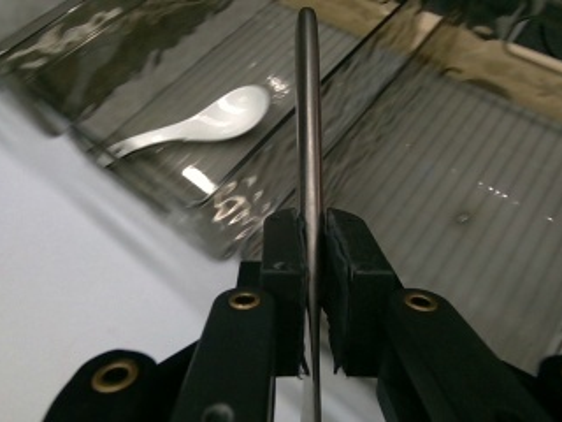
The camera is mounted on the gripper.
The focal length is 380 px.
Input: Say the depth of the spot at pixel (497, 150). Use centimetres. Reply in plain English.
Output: Roughly 28.2 centimeters from the viewpoint.
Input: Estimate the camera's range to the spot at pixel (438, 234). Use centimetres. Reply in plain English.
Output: The depth is 25.1 centimeters.
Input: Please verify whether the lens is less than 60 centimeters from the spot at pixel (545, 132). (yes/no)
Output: yes
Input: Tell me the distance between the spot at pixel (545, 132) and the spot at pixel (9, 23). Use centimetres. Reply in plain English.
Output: 48.8 centimeters
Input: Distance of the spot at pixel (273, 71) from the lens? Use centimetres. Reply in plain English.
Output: Roughly 32.9 centimeters from the viewpoint.
